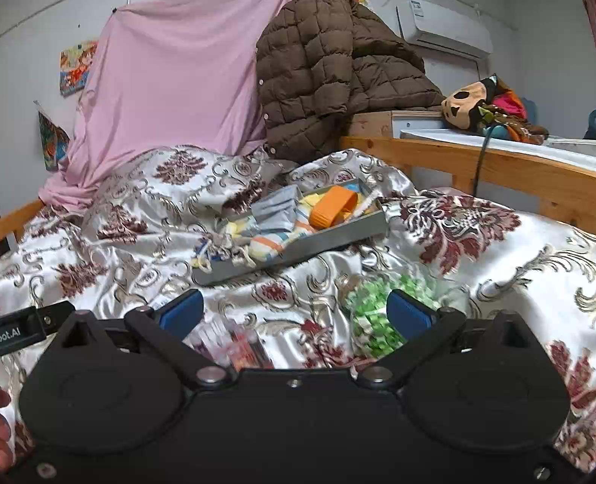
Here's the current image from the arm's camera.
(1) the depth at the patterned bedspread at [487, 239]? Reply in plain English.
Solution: 0.307 m, roughly.
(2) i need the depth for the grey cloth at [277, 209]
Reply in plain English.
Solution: Maybe 0.475 m.
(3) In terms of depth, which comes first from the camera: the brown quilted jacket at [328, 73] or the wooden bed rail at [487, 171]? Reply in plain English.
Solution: The wooden bed rail is in front.
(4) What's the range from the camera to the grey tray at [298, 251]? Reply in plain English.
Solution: About 0.467 m from the camera.
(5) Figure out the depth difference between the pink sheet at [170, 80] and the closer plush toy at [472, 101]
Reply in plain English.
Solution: Just about 0.516 m.
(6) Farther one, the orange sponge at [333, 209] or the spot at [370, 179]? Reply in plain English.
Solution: That would be the spot at [370, 179].
